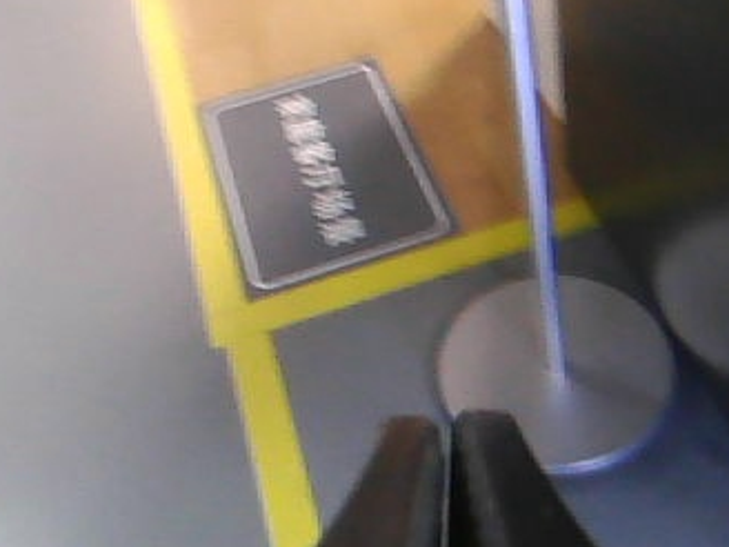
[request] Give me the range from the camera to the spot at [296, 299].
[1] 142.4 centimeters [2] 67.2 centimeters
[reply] [1]
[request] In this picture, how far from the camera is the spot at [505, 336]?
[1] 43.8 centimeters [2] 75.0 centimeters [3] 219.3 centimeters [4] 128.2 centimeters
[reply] [4]
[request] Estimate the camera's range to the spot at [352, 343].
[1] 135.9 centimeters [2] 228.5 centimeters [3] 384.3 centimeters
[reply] [1]
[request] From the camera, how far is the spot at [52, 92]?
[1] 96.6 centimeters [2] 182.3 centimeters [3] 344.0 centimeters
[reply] [2]
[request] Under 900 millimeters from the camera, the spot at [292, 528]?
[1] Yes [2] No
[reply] [2]
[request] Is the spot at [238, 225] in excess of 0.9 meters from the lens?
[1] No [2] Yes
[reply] [2]
